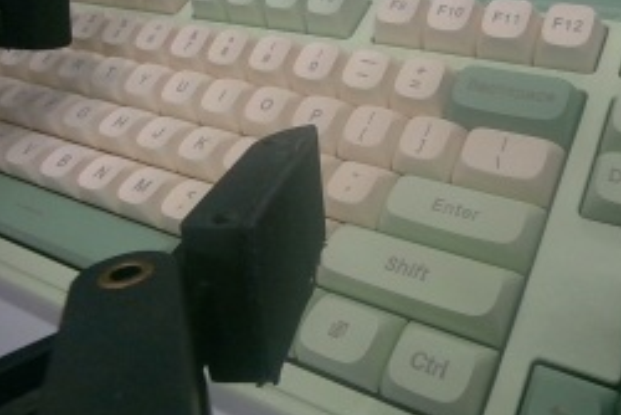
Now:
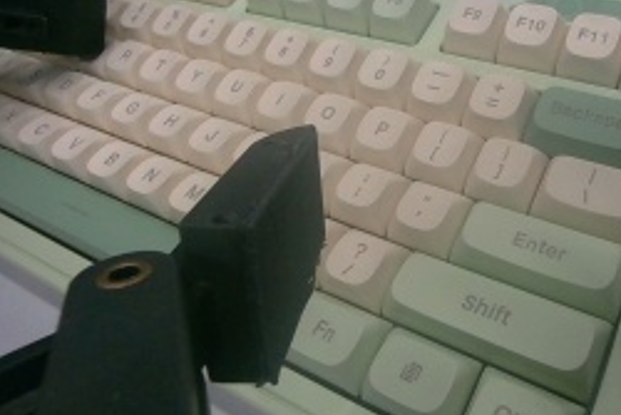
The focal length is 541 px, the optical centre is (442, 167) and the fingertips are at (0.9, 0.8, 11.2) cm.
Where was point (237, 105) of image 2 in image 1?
[182, 103]
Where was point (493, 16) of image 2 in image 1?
[416, 6]
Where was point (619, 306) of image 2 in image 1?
[529, 259]
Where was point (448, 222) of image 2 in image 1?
[374, 194]
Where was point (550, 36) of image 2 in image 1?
[467, 20]
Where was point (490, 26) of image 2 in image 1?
[414, 15]
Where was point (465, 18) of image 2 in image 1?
[391, 10]
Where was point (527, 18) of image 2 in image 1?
[447, 6]
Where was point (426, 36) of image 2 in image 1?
[358, 29]
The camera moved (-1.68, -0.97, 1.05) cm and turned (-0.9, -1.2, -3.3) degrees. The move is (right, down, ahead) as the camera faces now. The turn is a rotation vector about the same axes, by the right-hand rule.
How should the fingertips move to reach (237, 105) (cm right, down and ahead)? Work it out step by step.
In image 1: (182, 103)
Lens distortion: small
Corrected for the turn = (182, 103) rotated by (0.9, 1.2, 3.3) degrees = (200, 81)
Parallax in x = 200 - 237 = -37 px
Pixels from centre = 200 - 442 = -242 px
Depth = (focal length × move right - pixels from centre × move ahead) / parallax = (541 × (-1.68) - (-242) × 1.05) / (-37) = (-908.88 - (-254.1)) / (-37) = -654.78 / (-37) = 17.7 cm
Right of the camera = (x - centre x) × depth / focal length = (237 - 442) × 17.7 / 541 = -6.7 cm
Down from the camera = (y - centre y) × depth / focal length = (105 - 167) × 17.7 / 541 = -2.0 cm
Offset = (right, down, depth) - fingertips = (-6.7, -2.0, 17.7) - (0.9, 0.8, 11.2) = (-7.6, -2.8, 6.5) cm
If I closed now, would that point be between the fingertips? no
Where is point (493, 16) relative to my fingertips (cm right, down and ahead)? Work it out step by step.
In image 1: (416, 6)
Lens distortion: small
Corrected for the turn = (416, 6) rotated by (0.9, 1.2, 3.3) degrees = (437, -4)
Parallax in x = 437 - 493 = -56 px
Pixels from centre = 437 - 442 = -5 px
Depth = (focal length × move right - pixels from centre × move ahead) / parallax = (541 × (-1.68) - (-5) × 1.05) / (-56) = (-908.88 - (-5.25)) / (-56) = -903.63 / (-56) = 16.1 cm
Right of the camera = (x - centre x) × depth / focal length = (493 - 442) × 16.1 / 541 = 1.5 cm
Down from the camera = (y - centre y) × depth / focal length = (16 - 167) × 16.1 / 541 = -4.5 cm
Offset = (right, down, depth) - fingertips = (1.5, -4.5, 16.1) - (0.9, 0.8, 11.2) = (0.6, -5.3, 4.9) cm
If I closed now, would that point be between the fingertips? no
